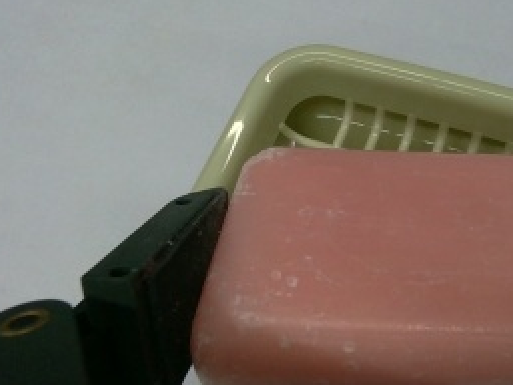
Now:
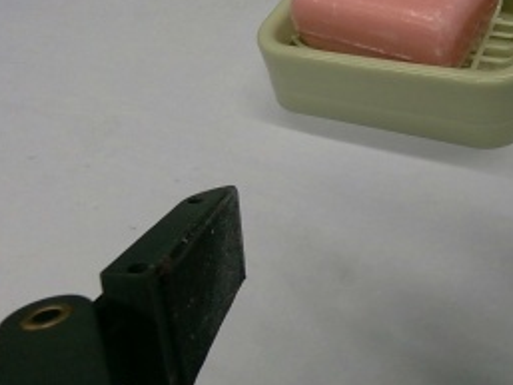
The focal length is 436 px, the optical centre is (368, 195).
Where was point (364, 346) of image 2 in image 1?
out of view
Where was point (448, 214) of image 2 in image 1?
out of view
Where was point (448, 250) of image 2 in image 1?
out of view
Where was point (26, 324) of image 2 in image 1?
on the gripper
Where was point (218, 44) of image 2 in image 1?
[112, 162]
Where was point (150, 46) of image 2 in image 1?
[0, 151]
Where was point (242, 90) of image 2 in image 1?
hidden
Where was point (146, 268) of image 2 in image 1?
on the gripper
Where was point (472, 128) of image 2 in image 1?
out of view
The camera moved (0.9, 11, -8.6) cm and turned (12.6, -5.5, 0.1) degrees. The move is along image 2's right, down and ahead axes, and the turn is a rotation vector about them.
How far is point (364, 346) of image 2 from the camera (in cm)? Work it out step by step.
Same point in image 1: out of view, so can't triangulate
Depth ≈ 13.9 cm
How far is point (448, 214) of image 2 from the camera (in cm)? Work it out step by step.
Same point in image 1: out of view, so can't triangulate
Depth ≈ 16.1 cm
